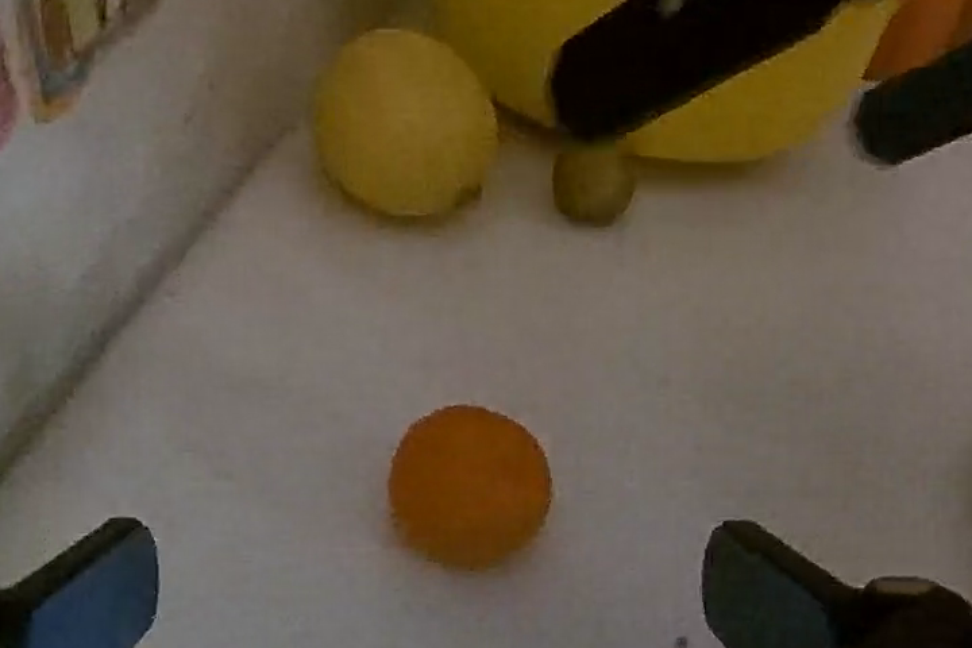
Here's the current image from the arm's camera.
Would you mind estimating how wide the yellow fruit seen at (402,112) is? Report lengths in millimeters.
54mm.
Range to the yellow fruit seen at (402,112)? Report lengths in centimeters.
28.4cm.
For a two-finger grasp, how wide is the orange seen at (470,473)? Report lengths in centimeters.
3.3cm.
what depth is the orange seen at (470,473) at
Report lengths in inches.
7.7in.
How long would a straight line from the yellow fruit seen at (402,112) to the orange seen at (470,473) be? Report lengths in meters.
0.126m.
